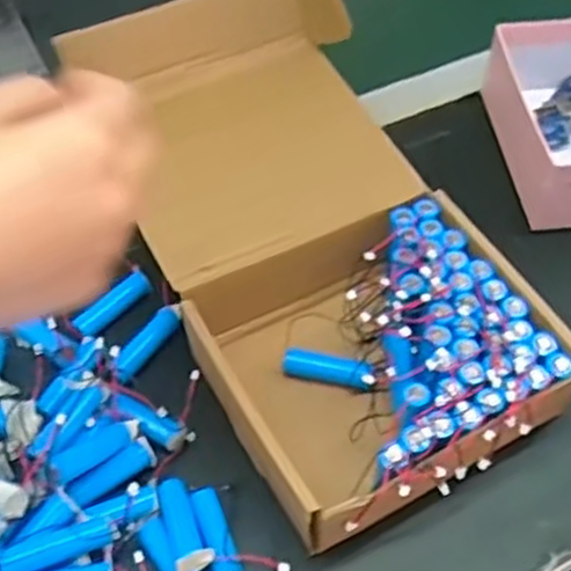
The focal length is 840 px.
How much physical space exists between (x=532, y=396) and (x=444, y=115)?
288mm

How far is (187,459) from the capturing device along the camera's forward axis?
44.1 cm

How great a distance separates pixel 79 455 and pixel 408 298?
0.184 metres

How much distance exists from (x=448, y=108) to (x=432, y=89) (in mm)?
20

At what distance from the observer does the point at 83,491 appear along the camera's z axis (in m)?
0.415

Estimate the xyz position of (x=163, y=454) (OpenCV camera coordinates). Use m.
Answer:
(-0.063, 0.088, 0.437)

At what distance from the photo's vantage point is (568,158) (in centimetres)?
57.0

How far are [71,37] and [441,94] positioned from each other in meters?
0.270

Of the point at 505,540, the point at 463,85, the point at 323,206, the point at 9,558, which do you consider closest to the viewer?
the point at 9,558

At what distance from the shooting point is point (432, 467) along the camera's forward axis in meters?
0.382

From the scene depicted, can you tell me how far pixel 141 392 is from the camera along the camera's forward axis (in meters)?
0.445

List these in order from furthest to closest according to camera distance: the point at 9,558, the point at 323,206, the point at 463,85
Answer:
the point at 463,85 > the point at 323,206 > the point at 9,558

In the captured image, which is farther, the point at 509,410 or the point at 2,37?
the point at 2,37

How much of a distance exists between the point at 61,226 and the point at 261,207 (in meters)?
0.213

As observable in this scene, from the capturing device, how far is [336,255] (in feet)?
1.552

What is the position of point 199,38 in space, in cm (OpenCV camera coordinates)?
(-5.0, -14.4, 49.8)

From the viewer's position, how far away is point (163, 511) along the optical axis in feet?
1.349

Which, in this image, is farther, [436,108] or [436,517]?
[436,108]

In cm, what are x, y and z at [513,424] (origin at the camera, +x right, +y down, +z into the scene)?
(10.9, 6.6, 39.8)

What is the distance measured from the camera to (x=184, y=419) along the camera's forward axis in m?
0.445

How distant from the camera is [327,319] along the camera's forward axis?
46.7cm

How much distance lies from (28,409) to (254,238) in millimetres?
151

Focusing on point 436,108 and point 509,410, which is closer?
point 509,410
